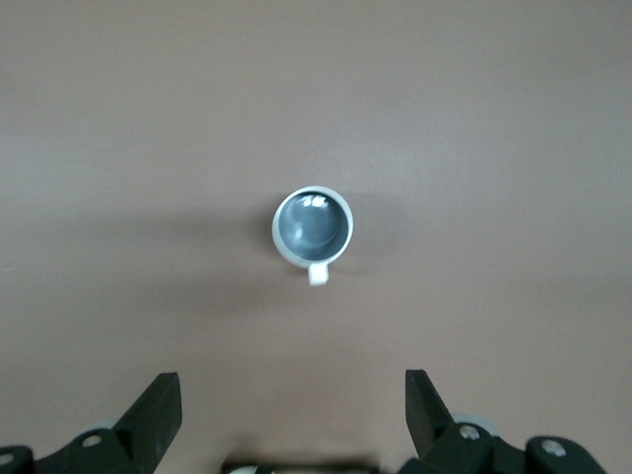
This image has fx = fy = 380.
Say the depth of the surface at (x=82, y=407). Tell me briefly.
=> I'd say 52 cm.
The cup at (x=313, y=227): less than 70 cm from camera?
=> yes
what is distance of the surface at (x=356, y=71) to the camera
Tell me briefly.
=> 47 cm or so.
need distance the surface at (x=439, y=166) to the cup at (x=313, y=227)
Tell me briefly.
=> About 18 cm.
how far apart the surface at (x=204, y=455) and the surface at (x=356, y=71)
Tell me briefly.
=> Around 55 cm.
